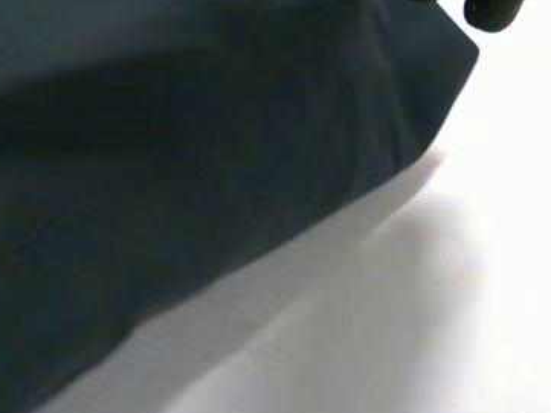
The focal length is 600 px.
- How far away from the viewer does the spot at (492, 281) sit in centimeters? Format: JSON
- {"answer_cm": 20.8}
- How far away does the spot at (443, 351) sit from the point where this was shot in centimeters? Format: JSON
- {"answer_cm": 17.8}
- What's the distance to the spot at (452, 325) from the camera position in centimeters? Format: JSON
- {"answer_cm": 18.7}
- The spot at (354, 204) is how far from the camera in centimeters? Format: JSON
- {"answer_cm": 21.3}
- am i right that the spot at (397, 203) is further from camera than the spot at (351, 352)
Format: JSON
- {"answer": true}
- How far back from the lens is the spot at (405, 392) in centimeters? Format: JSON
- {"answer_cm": 16.4}
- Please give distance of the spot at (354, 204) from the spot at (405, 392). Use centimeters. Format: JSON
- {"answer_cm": 7.0}
